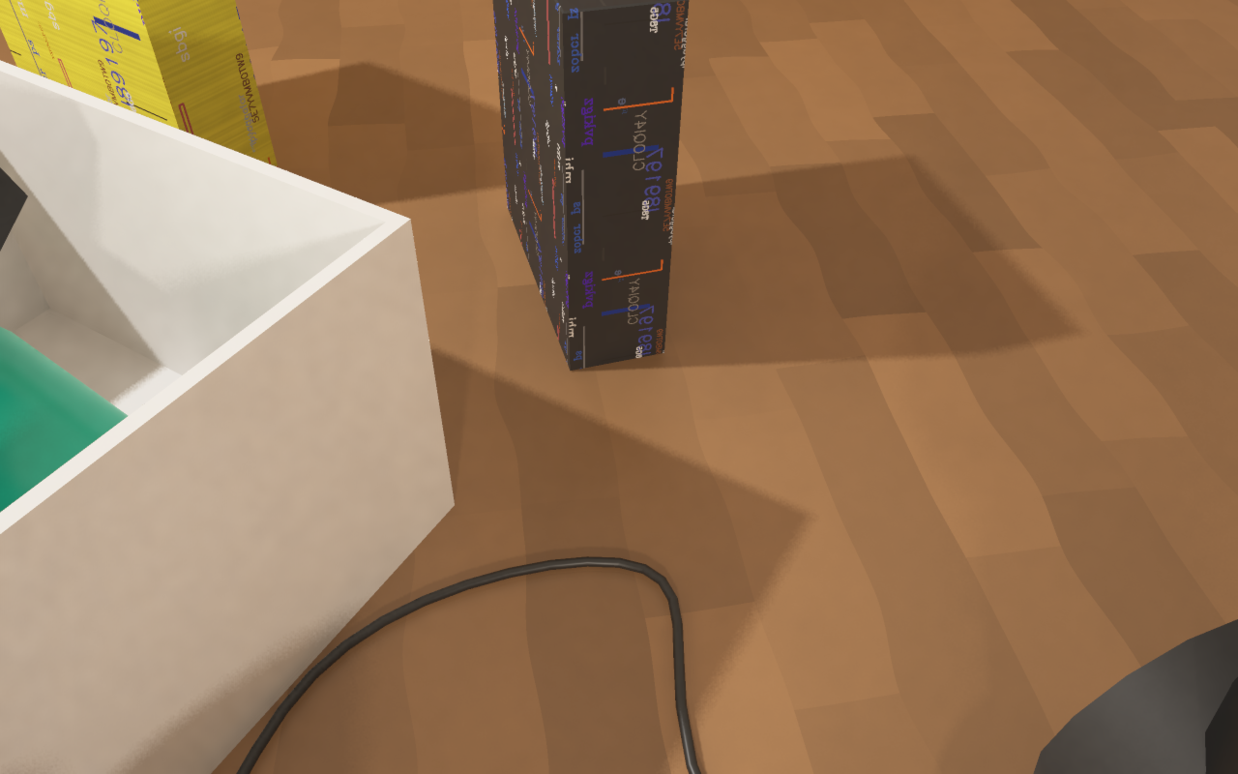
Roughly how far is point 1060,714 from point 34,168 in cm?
54.0

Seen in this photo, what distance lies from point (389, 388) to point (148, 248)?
0.169 metres

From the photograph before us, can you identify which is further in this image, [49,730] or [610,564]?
[610,564]

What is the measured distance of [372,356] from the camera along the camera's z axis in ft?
1.249

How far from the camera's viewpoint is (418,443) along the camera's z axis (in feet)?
1.427

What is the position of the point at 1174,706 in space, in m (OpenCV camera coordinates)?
(0.138, 0.079, 0.244)

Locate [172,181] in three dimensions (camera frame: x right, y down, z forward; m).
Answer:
(-0.194, -0.089, 0.427)

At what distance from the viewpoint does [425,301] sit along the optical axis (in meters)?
0.600

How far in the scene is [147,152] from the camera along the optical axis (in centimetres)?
42.4

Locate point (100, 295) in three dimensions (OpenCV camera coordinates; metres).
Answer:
(-0.284, -0.050, 0.537)

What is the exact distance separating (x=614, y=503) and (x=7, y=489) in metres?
0.259

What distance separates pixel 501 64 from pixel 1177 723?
48.6 centimetres

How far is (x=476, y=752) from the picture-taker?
0.397m

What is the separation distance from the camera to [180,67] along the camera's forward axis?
0.583m

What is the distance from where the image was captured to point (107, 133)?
16.95 inches

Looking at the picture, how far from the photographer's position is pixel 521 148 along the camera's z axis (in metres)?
0.573

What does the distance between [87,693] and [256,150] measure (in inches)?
17.10

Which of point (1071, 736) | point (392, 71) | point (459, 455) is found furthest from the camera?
point (392, 71)

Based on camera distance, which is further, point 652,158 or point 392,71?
point 392,71

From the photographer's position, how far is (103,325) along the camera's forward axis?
22.04 inches

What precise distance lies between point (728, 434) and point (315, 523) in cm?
22.7

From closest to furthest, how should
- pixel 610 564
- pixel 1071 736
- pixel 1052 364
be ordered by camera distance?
pixel 1071 736 < pixel 610 564 < pixel 1052 364

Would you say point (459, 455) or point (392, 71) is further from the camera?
point (392, 71)
